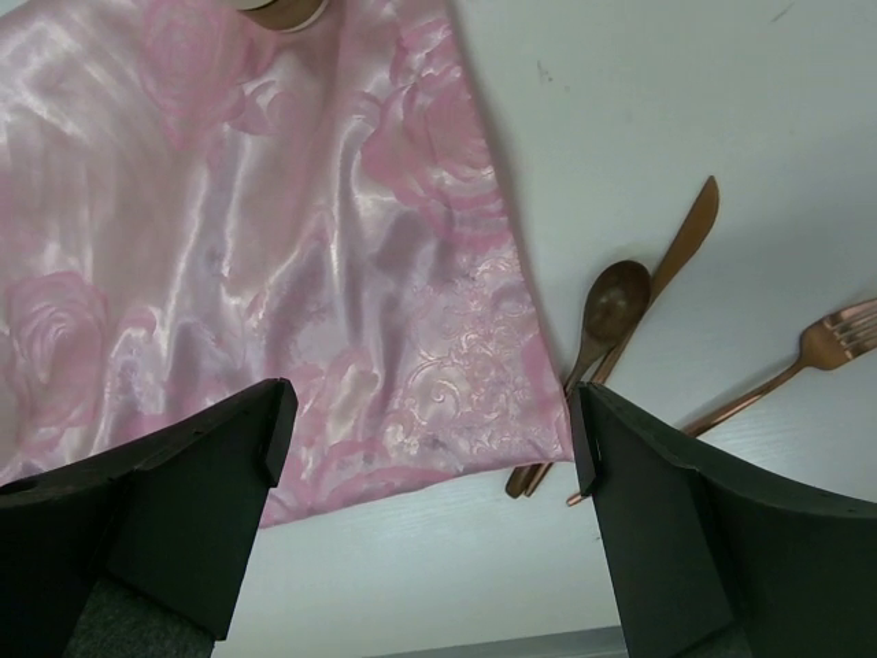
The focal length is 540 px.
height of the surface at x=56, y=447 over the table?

about 3.0 cm

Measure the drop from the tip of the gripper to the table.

about 18.3 cm

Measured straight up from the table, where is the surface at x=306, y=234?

about 2.6 cm

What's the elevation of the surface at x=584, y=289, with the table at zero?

about 0.0 cm

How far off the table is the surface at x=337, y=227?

about 2.7 cm

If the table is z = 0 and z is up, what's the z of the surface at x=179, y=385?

about 1.6 cm

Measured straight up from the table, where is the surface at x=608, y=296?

about 1.7 cm

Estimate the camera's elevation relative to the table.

about 32.3 cm

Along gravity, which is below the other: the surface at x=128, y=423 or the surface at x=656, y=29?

the surface at x=656, y=29

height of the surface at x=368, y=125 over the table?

about 2.3 cm

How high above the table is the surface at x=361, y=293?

about 1.7 cm

